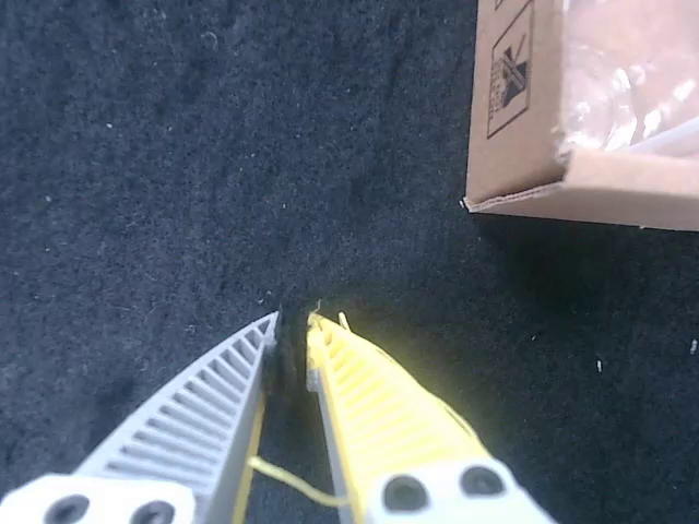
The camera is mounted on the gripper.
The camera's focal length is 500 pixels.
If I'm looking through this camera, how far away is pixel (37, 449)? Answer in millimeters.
129 mm
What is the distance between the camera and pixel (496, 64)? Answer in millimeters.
127 mm
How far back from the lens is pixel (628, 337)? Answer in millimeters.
143 mm
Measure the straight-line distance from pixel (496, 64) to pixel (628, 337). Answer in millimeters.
85 mm
